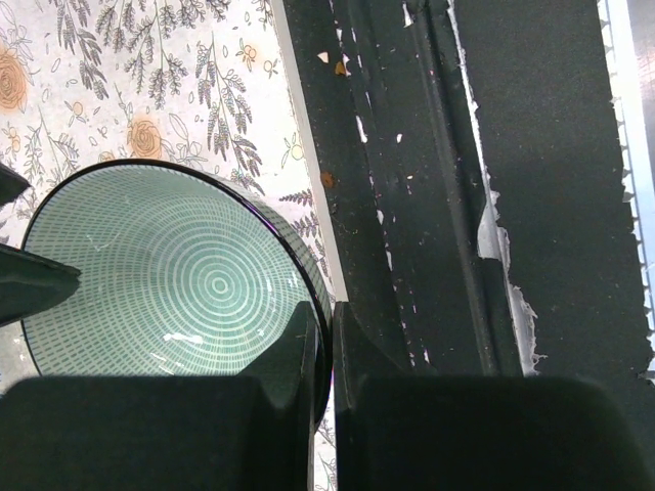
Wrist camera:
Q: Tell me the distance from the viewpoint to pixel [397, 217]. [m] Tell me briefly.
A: Pixel [397, 217] is at a depth of 0.240 meters.
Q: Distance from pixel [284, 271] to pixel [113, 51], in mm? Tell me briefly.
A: As the crow flies, pixel [113, 51] to pixel [284, 271] is 237 millimeters.
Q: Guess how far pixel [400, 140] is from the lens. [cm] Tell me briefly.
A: Pixel [400, 140] appears at a camera distance of 23.2 centimeters.
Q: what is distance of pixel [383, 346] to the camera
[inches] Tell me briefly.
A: Pixel [383, 346] is at a depth of 10.3 inches.
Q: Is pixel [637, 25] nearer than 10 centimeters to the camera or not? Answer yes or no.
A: no
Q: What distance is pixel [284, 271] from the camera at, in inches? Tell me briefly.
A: Relative to the camera, pixel [284, 271] sits at a depth of 6.0 inches.
